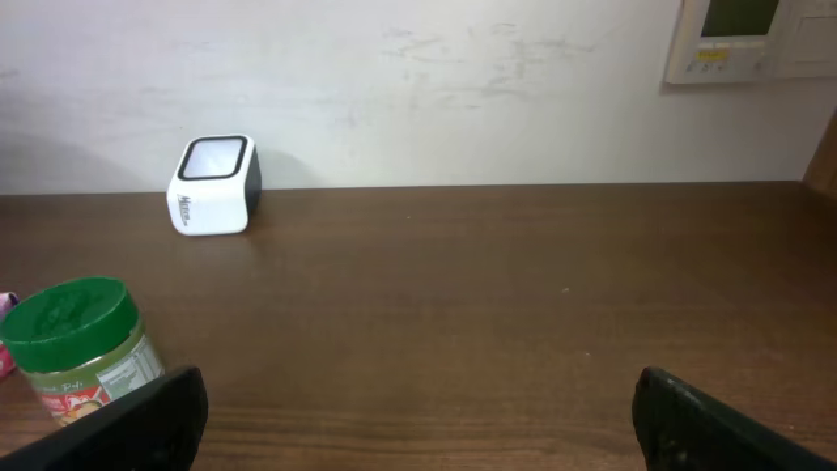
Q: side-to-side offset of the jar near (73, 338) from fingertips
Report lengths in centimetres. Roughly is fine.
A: 20 cm to the left
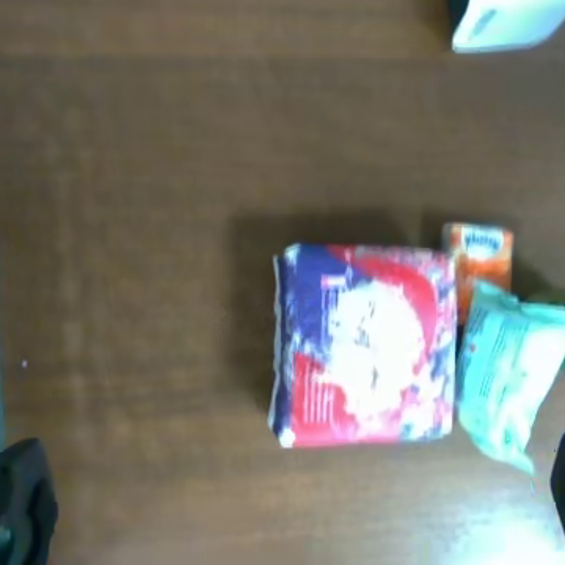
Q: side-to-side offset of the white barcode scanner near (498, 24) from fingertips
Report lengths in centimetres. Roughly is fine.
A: 15 cm to the right
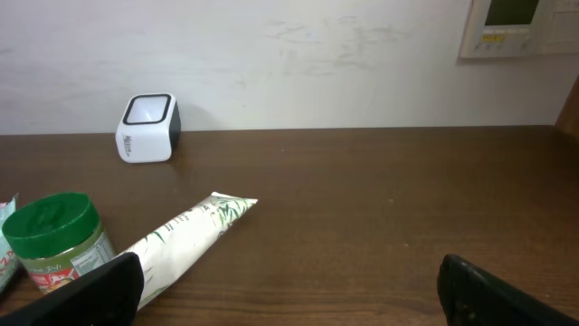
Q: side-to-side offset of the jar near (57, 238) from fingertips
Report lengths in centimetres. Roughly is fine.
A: 19 cm to the left
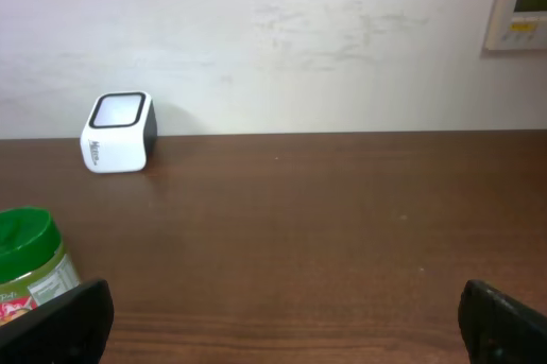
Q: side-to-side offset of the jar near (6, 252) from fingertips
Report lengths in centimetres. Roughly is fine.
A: 20 cm to the left
